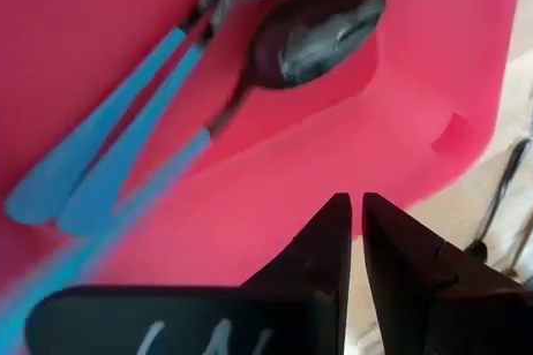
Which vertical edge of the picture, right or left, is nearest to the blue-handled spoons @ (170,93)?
Left.
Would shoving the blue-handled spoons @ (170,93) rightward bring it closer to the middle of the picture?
Yes.
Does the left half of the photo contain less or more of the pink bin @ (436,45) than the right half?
Less.
